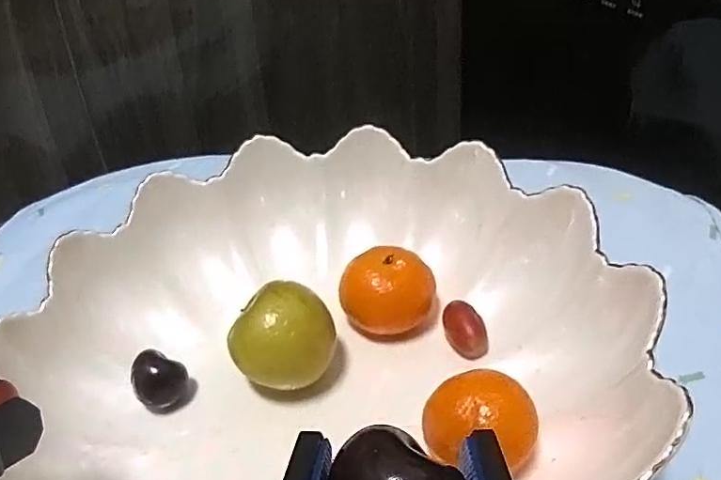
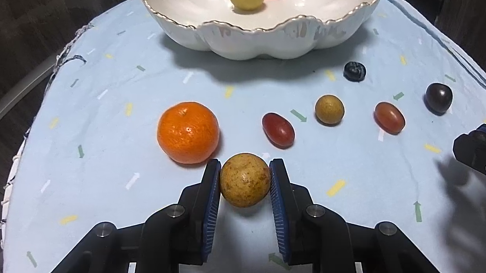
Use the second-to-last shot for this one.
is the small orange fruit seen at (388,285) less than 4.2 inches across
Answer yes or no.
Yes

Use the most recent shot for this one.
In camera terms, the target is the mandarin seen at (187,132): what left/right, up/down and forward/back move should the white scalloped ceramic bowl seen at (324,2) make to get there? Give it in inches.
left by 6.0, then down by 6.6, then back by 6.2

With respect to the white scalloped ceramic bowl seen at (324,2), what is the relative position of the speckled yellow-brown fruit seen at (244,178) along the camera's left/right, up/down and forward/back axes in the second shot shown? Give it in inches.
left by 4.6, then down by 7.2, then back by 8.0

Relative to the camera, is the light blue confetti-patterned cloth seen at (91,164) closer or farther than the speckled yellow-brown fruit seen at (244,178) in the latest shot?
farther

